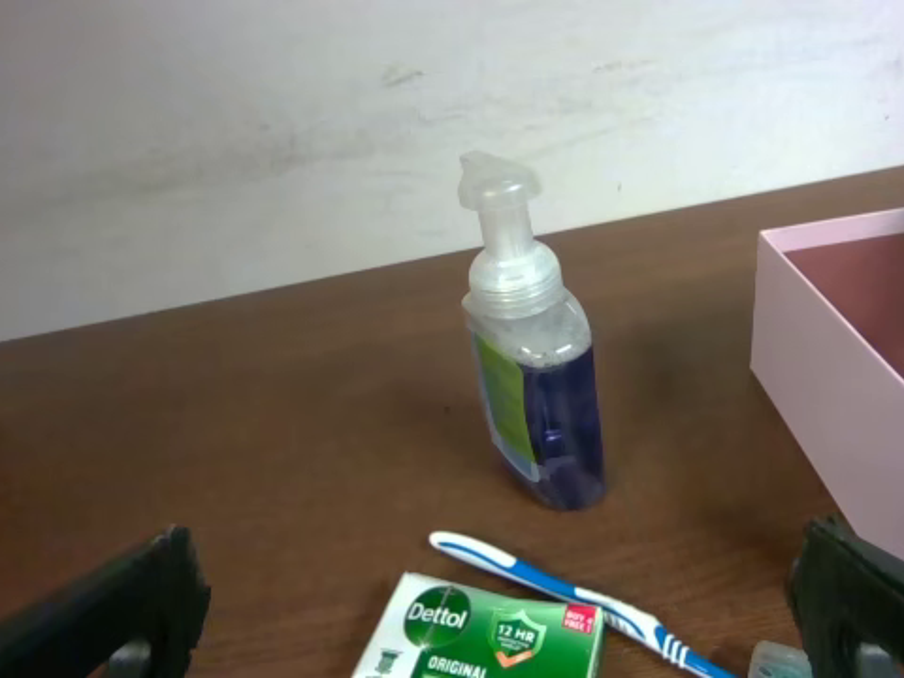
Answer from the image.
Could you estimate how far the spray bottle at (528,322) is from the camera? No need to be exact.
26 cm
Figure out the three-component gripper-frame offset to the soap box at (456,631). No need to be exact.
2 cm left, then 13 cm down, then 9 cm forward
How far left/right must the TCP travel to sit in line with the spray bottle at (528,322)? No need to be exact.
1 cm right
my fingertips and the toothbrush at (460,547), less than 10 cm apart?
No
